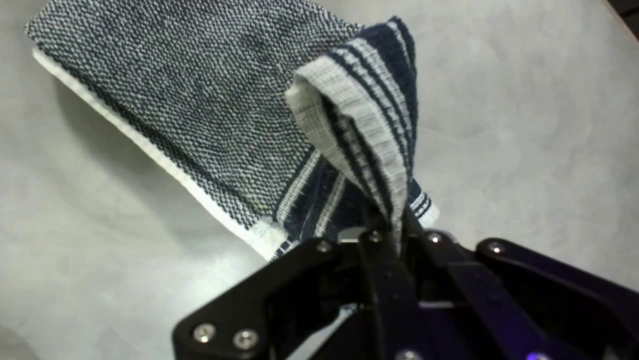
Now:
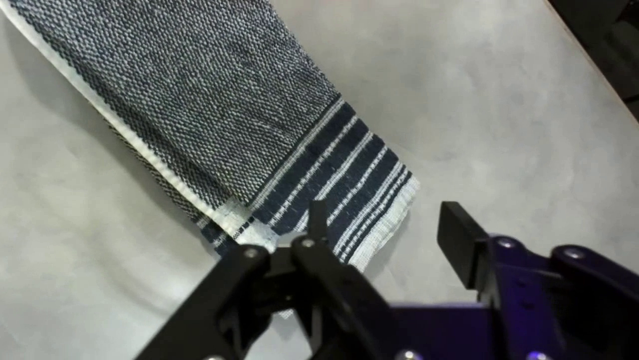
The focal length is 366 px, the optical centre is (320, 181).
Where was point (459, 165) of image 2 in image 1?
[486, 137]
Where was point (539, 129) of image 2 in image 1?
[560, 88]
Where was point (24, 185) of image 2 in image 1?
[112, 222]
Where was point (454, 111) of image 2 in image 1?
[479, 86]
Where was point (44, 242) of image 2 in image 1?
[139, 267]
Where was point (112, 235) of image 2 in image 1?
[193, 252]
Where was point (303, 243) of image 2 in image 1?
on the gripper
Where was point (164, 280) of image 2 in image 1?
hidden
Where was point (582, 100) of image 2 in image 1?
[601, 52]
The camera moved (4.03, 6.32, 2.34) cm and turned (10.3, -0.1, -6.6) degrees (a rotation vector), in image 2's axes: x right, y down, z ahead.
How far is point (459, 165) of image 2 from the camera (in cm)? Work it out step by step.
Same point in image 1: (486, 137)
Lens distortion: small
Without the rotation = (486, 137) rotated by (-10.3, 0.1, 6.6) degrees = (487, 222)
Disparity in y = 222 − 165 = 57 px
Pixels from centre = 222 − 181 = 41 px
Depth = (focal length × move down − pixels from centre × move ahead) ÷ disparity = (366 × 6.32 − 41 × 2.34) ÷ 57 = (2313.12 − 95.94) ÷ 57 = 2217.18 ÷ 57 = 38.9 cm
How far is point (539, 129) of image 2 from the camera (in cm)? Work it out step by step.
Same point in image 1: (560, 88)
Lens distortion: small
Without the rotation = (560, 88) rotated by (-10.3, 0.1, 6.6) degrees = (561, 183)
Disparity in y = 183 − 129 = 54 px
Pixels from centre = 183 − 181 = 2 px
Depth = (focal length × move down − pixels from centre × move ahead) ÷ disparity = (366 × 6.32 − 2 × 2.34) ÷ 54 = (2313.12 − 4.68) ÷ 54 = 2308.44 ÷ 54 = 42.7 cm
